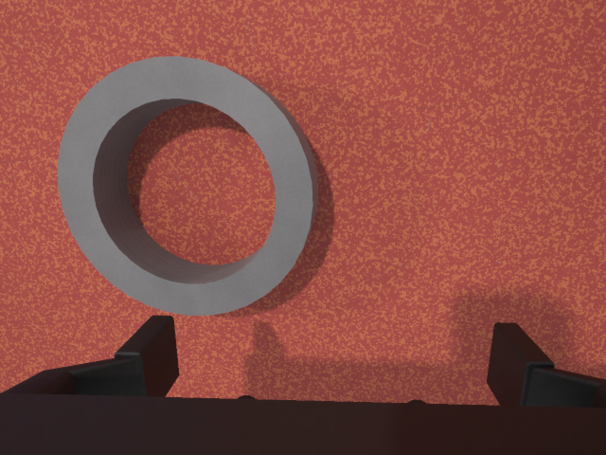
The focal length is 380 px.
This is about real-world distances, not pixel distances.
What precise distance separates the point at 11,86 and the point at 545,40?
23.2 cm

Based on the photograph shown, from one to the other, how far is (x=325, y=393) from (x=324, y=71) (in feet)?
0.522

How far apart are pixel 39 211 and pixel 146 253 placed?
0.206 ft

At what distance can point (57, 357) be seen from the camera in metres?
0.215

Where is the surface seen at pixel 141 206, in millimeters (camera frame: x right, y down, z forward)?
(-77, -10, 187)

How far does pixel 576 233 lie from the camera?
16.3 cm

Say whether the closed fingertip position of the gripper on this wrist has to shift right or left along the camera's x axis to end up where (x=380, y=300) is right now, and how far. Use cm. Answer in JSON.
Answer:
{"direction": "right", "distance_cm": 2.8}

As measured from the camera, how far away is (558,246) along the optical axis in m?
0.165

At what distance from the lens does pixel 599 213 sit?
159 mm

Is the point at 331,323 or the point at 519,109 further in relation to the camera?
the point at 331,323

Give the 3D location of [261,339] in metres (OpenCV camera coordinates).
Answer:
(-0.021, 0.058, 0.196)

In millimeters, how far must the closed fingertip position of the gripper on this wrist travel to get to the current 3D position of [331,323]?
63

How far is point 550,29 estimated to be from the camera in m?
0.145

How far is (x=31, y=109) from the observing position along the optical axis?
0.182 meters

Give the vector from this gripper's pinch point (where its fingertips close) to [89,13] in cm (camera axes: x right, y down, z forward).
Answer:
(-10.1, -13.2, 4.1)

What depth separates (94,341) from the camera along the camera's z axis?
20.9 centimetres

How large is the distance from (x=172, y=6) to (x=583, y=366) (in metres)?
0.252

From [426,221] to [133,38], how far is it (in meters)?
0.152

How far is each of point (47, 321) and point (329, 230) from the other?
0.158 metres

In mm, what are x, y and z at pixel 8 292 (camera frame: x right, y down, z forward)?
(-153, 34, 208)

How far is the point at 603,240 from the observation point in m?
0.162

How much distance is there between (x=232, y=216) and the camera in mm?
182
